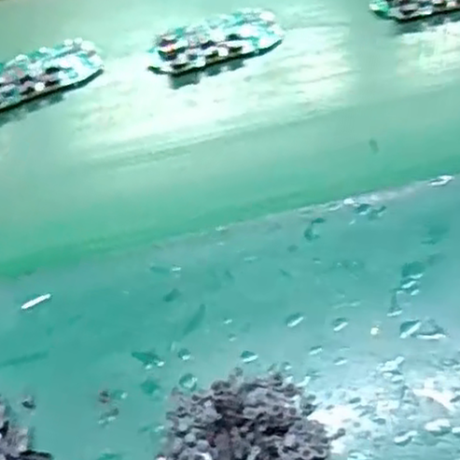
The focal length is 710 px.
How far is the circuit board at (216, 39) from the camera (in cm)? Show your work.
Edge pixels: (147, 65), (282, 27)
True size ≈ 10.1 cm
Size in pixels = √((282 − 147)² + (65 − 27)²) = 140 px
Distance from the camera = focal length × true size / size in pixels = 710 × 10.1 / 140 = 51.2 cm
